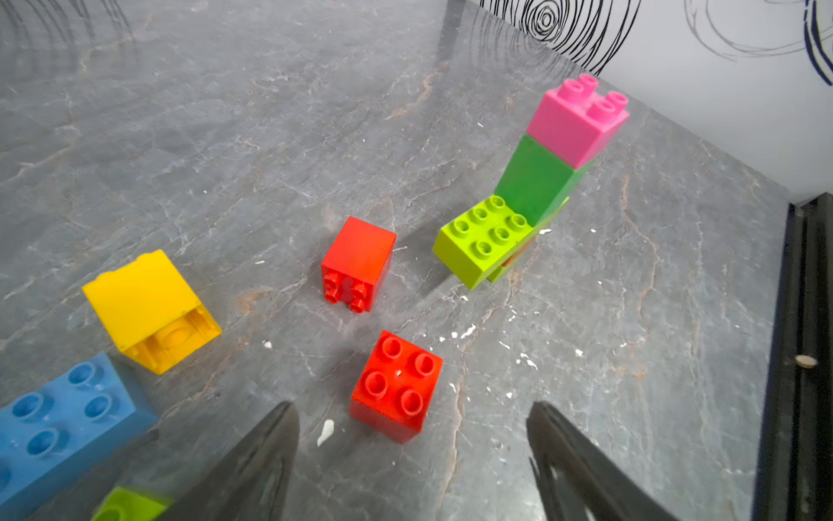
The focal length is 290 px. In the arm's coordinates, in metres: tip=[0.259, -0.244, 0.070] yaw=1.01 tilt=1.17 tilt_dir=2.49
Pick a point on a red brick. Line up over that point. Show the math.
Red brick: pixel (395, 385)
Spot straight below the gripper: (388, 459)
Error right in the image ≈ -0.002 m
Error up in the image ≈ 0.021 m
Image right, in the arm's axes = (cos(yaw), sin(yaw)) = (cos(1.01), sin(1.01)) = (0.532, 0.847)
Image up, in the arm's axes = (-sin(yaw), cos(yaw)) = (-0.847, 0.532)
Move = error right × image right + error up × image up = -0.002 × (0.532, 0.847) + 0.021 × (-0.847, 0.532) = (-0.019, 0.009) m
Target = tip + move = (0.259, -0.244) + (-0.019, 0.009) = (0.240, -0.235) m
Length of the move = √((-0.019)² + 0.009²) = 0.021 m
Lined up before the move (within 0.02 m)? 0.021 ≥ 0.02, so no
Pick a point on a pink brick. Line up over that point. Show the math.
Pink brick: pixel (580, 120)
Spot straight below the gripper: (388, 459)
Error right in the image ≈ 0.064 m
Error up in the image ≈ 0.105 m
Image right, in the arm's axes = (cos(yaw), sin(yaw)) = (cos(1.01), sin(1.01)) = (0.532, 0.847)
Image up, in the arm's axes = (-sin(yaw), cos(yaw)) = (-0.847, 0.532)
Move = error right × image right + error up × image up = 0.064 × (0.532, 0.847) + 0.105 × (-0.847, 0.532) = (-0.055, 0.110) m
Target = tip + move = (0.259, -0.244) + (-0.055, 0.110) = (0.204, -0.134) m
Length of the move = √((-0.055)² + 0.110²) = 0.123 m
Lined up before the move (within 0.02 m)? 0.123 ≥ 0.02, so no
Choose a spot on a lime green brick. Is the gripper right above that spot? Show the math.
Lime green brick: pixel (484, 239)
Spot straight below the gripper: (388, 459)
Error right in the image ≈ 0.040 m
Error up in the image ≈ 0.087 m
Image right, in the arm's axes = (cos(yaw), sin(yaw)) = (cos(1.01), sin(1.01)) = (0.532, 0.847)
Image up, in the arm's axes = (-sin(yaw), cos(yaw)) = (-0.847, 0.532)
Move = error right × image right + error up × image up = 0.040 × (0.532, 0.847) + 0.087 × (-0.847, 0.532) = (-0.052, 0.080) m
Target = tip + move = (0.259, -0.244) + (-0.052, 0.080) = (0.207, -0.164) m
Length of the move = √((-0.052)² + 0.080²) = 0.095 m
Lined up (within 0.02 m)? 0.095 ≥ 0.02, so no
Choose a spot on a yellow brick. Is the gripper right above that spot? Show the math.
Yellow brick: pixel (150, 311)
Spot straight below the gripper: (388, 459)
Error right in the image ≈ -0.112 m
Error up in the image ≈ 0.045 m
Image right, in the arm's axes = (cos(yaw), sin(yaw)) = (cos(1.01), sin(1.01)) = (0.532, 0.847)
Image up, in the arm's axes = (-sin(yaw), cos(yaw)) = (-0.847, 0.532)
Move = error right × image right + error up × image up = -0.112 × (0.532, 0.847) + 0.045 × (-0.847, 0.532) = (-0.098, -0.071) m
Target = tip + move = (0.259, -0.244) + (-0.098, -0.071) = (0.161, -0.315) m
Length of the move = √((-0.098)² + (-0.071)²) = 0.121 m
Lined up (within 0.02 m)? 0.121 ≥ 0.02, so no
